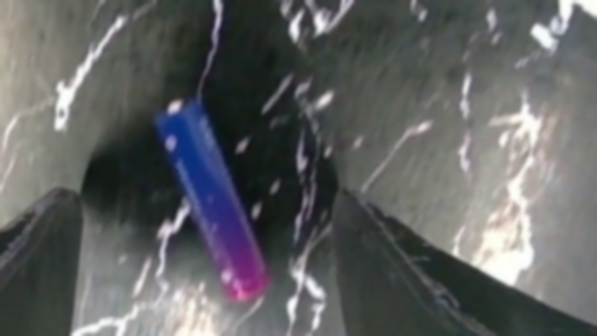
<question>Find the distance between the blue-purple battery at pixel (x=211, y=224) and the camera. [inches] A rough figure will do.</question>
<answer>roughly 6 inches</answer>
